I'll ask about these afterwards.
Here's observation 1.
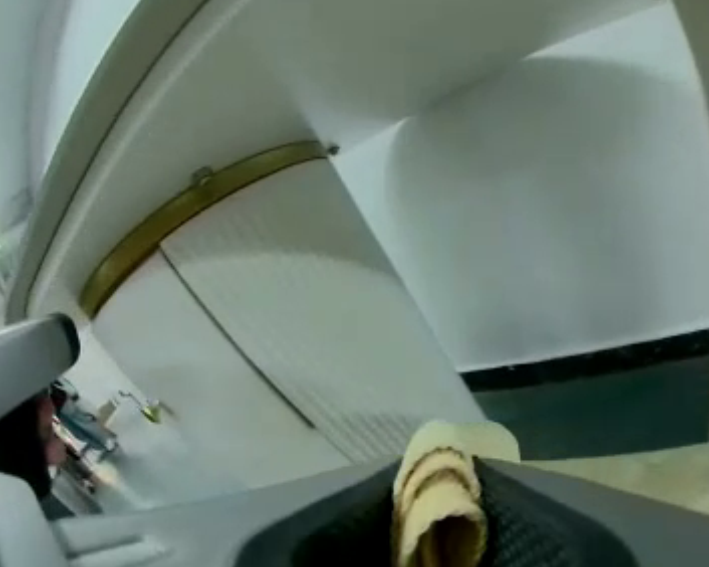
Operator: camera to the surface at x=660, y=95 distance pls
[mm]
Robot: 293
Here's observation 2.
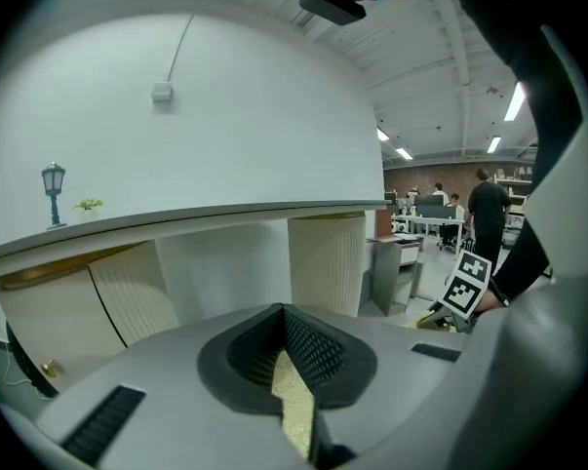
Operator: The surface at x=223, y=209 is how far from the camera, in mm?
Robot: 148
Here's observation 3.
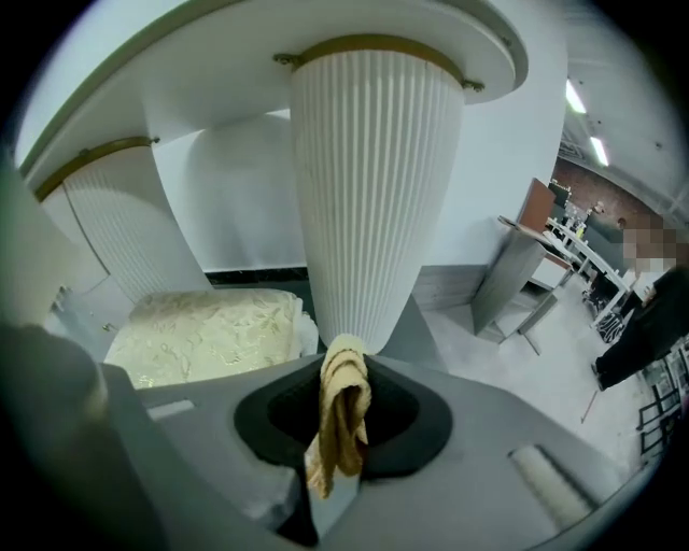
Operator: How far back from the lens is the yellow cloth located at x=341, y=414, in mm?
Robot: 87
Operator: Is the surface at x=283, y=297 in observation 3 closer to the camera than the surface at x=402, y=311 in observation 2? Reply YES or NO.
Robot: YES
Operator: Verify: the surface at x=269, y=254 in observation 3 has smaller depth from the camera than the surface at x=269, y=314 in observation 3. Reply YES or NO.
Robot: NO
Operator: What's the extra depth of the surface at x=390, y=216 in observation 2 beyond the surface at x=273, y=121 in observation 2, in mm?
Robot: 852
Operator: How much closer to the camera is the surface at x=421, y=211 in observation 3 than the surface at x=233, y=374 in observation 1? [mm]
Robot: 76
